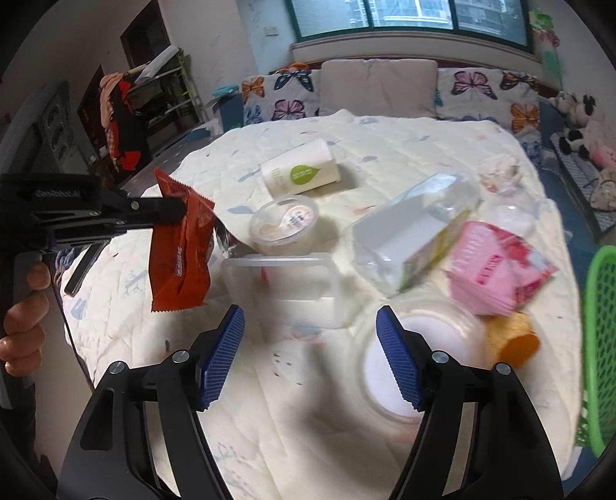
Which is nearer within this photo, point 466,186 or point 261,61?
point 466,186

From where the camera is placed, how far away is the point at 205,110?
1.570 m

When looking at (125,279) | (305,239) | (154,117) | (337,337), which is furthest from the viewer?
(154,117)

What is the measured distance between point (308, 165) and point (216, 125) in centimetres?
168.8

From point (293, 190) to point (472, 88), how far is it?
1032 mm

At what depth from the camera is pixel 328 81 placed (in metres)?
0.979

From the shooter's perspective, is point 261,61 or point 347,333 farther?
point 261,61

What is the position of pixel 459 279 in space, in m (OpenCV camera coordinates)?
(0.098, 0.021, 0.132)

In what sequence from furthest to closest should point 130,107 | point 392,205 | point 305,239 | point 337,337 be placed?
point 130,107 → point 305,239 → point 392,205 → point 337,337

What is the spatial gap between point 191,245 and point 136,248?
26.0 cm

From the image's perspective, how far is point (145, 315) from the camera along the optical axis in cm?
21.7

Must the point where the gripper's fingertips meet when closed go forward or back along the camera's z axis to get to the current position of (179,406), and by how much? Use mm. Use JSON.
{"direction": "back", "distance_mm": 80}

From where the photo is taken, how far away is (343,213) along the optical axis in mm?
258

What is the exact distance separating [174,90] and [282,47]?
1001 millimetres

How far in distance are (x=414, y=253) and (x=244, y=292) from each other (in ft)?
0.493

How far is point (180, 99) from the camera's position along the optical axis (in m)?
1.570

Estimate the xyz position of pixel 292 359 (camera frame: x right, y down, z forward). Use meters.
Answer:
(-0.013, 0.082, 0.160)

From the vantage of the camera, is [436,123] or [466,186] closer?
[466,186]

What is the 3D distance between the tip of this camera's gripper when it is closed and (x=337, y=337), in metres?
0.050

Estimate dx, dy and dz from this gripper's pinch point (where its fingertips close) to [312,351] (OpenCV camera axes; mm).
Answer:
(1, 39, 32)

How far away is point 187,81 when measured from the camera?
1457 millimetres

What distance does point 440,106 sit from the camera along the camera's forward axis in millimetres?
798

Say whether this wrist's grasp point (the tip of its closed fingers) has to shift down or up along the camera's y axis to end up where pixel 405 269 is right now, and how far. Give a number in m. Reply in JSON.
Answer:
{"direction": "up", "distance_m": 0.022}

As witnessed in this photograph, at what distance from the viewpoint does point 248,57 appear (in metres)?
1.213

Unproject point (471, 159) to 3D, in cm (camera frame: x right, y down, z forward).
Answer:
(25.2, -13.8, 28.8)

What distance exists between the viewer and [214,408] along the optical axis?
139 mm

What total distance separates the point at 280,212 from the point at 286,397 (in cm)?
17.6
